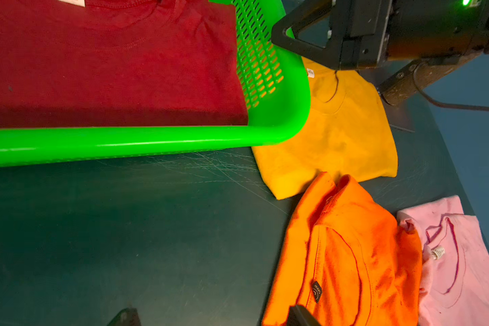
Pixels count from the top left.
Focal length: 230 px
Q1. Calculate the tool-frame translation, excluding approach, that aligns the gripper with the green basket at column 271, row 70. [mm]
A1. The alignment correction needed for the green basket at column 271, row 70 in the gripper's frame is 59 millimetres to the right and 69 millimetres up.

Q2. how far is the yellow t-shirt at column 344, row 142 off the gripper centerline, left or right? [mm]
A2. It comes to 198 millimetres to the right.

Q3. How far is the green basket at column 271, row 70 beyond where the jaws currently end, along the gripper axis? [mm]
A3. It's 198 millimetres.

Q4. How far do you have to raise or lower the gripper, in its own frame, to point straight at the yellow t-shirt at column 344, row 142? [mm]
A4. In the gripper's frame, the vertical correction needed to align with the yellow t-shirt at column 344, row 142 is 32 millimetres down.

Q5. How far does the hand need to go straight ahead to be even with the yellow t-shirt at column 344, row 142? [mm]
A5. The yellow t-shirt at column 344, row 142 is 270 millimetres ahead.

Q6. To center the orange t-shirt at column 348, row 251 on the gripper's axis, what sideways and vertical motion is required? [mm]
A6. In the tool frame, pointing the fingers straight at the orange t-shirt at column 348, row 251 calls for a shift of 173 millimetres to the right and 133 millimetres down.

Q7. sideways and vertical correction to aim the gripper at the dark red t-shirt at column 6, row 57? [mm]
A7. Correction is 181 millimetres to the left and 82 millimetres up.

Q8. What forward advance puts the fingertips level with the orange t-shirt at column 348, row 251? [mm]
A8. 158 millimetres from the fingertips.

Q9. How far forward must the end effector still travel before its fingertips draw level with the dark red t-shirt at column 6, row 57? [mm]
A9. Estimated 153 millimetres.

